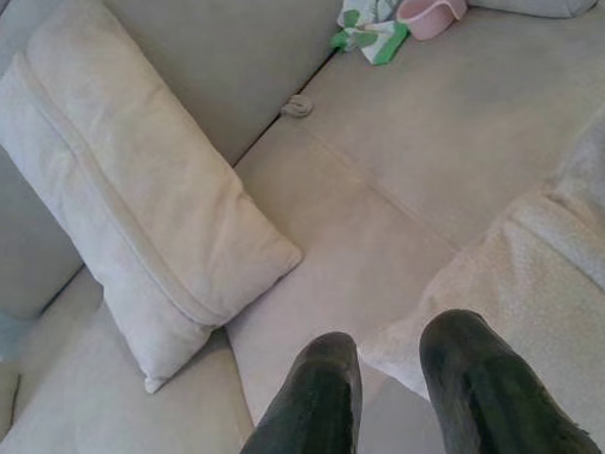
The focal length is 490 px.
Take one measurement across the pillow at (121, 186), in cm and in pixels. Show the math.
Actual span ≈ 23.4 cm
Endpoints: (66, 231), (197, 127)
Span in the image = √((197 - 66)² + (231 - 127)²) = 167 px
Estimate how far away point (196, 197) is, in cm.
59.6
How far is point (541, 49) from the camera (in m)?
0.492
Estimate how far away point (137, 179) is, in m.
0.603
